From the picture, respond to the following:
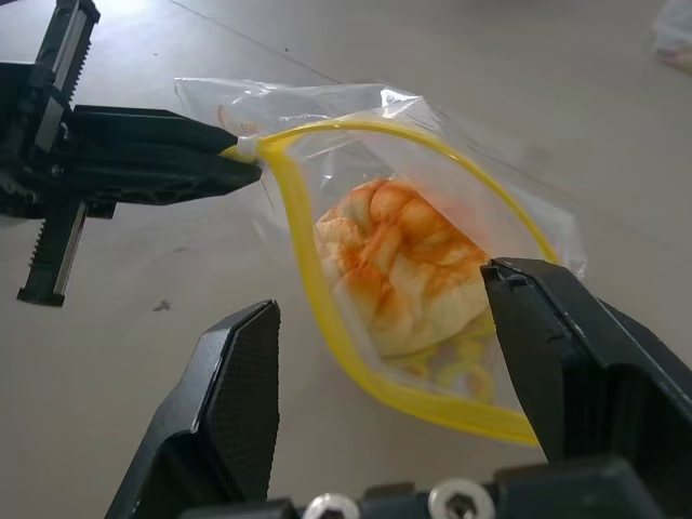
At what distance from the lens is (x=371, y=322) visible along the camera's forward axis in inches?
6.79

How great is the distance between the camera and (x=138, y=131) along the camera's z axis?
15.0cm

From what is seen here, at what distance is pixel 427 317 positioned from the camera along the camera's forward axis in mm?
176

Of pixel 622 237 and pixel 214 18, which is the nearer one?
pixel 622 237

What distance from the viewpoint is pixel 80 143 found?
149 mm

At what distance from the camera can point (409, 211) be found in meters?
0.194

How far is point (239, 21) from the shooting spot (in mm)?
408

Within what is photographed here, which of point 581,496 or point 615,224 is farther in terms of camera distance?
point 615,224

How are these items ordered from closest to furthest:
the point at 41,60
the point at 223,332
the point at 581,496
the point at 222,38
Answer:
the point at 581,496 < the point at 223,332 < the point at 41,60 < the point at 222,38

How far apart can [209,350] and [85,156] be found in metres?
0.112

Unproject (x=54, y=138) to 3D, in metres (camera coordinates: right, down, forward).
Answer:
(-0.098, -0.041, 0.145)

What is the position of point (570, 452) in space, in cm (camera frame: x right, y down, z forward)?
(3.6, 3.0, 6.6)

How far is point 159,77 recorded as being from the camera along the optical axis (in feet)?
1.084

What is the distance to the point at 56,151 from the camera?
146 millimetres

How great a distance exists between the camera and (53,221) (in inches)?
6.00

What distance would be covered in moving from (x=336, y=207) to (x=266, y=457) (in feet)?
0.467

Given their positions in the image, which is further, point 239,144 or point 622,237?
point 622,237

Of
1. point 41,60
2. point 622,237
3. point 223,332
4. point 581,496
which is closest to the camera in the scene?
point 581,496

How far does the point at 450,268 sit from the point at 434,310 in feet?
0.074

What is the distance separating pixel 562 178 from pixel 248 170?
20.0 centimetres

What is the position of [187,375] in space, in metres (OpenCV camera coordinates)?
(-0.026, 0.019, 0.071)

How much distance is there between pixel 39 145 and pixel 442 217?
0.156 m

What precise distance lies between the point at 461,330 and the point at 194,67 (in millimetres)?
305
